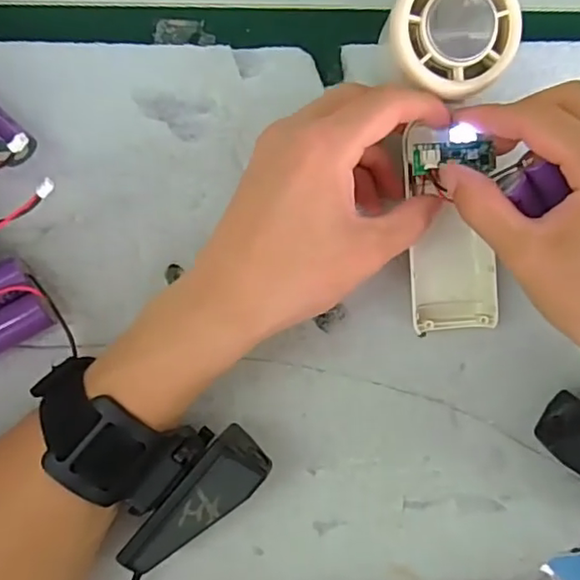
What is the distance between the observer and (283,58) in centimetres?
30.2

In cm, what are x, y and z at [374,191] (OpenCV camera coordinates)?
(4.3, -4.9, 29.1)

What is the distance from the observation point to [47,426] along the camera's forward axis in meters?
0.236

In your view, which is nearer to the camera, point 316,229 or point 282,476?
point 316,229

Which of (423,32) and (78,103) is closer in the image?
(423,32)

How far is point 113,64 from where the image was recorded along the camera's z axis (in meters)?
0.297

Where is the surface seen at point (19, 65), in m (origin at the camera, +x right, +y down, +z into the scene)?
(-0.128, -0.107, 0.293)

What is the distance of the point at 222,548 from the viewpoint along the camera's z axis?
28.6cm

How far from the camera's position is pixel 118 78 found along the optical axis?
297mm

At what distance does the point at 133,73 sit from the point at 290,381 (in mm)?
172

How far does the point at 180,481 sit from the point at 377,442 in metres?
0.100

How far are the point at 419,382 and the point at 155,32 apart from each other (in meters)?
0.224

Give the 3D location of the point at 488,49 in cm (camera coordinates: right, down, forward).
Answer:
(8.7, -10.4, 24.9)

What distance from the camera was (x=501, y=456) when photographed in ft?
0.963

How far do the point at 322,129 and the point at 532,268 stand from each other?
0.337ft

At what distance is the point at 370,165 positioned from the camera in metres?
0.289

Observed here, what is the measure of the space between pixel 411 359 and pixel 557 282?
3.65 inches

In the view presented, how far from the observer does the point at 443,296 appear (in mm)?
293

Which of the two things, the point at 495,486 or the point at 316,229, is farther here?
the point at 495,486

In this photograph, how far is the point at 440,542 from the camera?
29.2 centimetres

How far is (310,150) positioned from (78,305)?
5.49 inches
